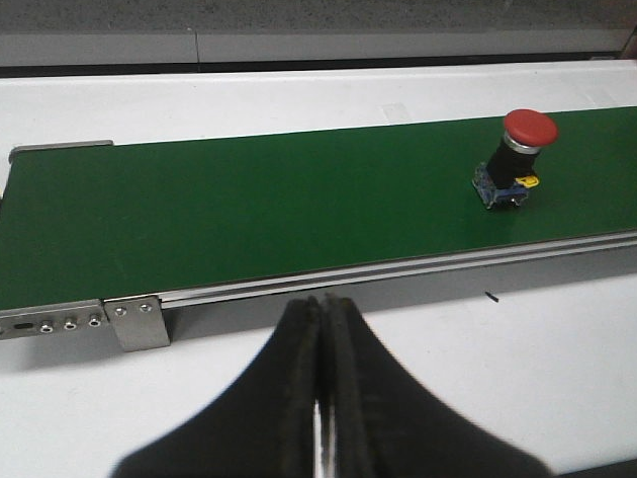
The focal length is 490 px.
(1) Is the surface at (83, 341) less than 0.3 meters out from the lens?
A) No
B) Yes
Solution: A
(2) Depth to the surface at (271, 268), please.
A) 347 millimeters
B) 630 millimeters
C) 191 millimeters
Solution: A
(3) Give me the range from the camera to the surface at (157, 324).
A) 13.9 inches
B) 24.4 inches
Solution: A
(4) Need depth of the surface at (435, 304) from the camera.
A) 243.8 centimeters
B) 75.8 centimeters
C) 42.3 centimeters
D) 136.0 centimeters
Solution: C
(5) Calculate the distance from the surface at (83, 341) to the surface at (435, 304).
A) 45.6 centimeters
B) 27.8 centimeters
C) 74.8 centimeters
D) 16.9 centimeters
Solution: B
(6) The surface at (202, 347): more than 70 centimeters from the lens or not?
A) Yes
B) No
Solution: B
